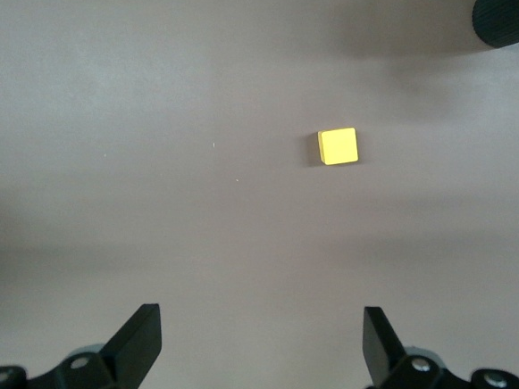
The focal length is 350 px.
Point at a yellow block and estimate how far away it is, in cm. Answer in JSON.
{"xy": [338, 143], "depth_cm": 50.9}
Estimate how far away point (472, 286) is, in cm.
61.4
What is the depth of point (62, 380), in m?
0.101
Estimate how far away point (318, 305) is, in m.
0.611
